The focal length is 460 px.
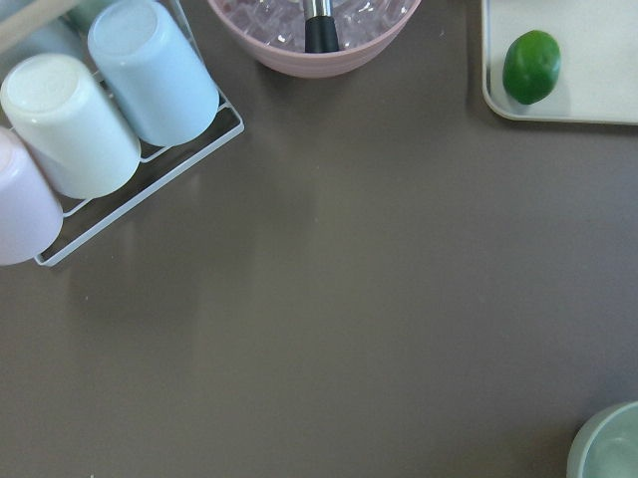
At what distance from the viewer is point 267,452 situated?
407mm

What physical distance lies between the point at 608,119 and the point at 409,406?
344 mm

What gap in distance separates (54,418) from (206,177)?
0.256 m

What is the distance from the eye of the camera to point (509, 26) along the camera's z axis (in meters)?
0.481

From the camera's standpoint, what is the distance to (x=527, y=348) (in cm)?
42.7

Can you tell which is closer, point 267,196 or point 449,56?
point 267,196

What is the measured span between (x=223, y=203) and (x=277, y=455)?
9.23 inches

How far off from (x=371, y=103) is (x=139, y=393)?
352 millimetres

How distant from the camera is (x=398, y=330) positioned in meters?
0.427

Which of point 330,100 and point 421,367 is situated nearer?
point 421,367

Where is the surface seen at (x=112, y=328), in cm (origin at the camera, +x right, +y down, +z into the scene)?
(-18.9, 7.9, 42.3)

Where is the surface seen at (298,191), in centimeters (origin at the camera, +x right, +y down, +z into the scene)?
(-2.0, -4.8, 44.8)

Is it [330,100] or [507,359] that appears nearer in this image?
[507,359]

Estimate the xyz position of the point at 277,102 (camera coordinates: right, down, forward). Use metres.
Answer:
(-0.042, -0.140, 0.464)

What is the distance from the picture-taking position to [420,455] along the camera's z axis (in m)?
0.409

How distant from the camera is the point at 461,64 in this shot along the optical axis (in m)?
0.474

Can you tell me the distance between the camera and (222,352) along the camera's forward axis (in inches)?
16.59

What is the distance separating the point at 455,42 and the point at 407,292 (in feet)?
0.866

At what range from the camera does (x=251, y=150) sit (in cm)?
45.5

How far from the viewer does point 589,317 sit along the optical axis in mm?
432

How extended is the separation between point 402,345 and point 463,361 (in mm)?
57
